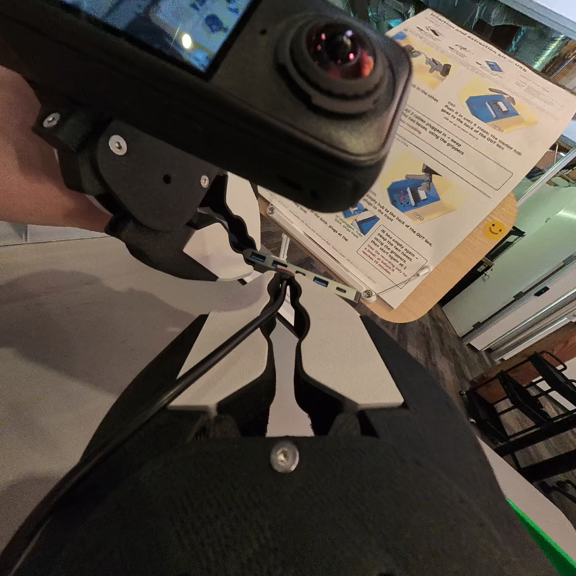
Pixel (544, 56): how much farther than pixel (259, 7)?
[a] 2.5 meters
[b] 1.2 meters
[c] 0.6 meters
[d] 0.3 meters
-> a
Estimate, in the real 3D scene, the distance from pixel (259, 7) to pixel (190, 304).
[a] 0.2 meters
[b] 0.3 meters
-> b
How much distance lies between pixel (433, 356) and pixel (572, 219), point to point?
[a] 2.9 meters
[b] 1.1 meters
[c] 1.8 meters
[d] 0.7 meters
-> a
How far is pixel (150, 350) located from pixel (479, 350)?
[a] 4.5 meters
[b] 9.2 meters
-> a
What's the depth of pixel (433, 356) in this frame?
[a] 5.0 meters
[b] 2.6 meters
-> b
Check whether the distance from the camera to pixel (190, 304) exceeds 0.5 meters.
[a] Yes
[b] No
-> b
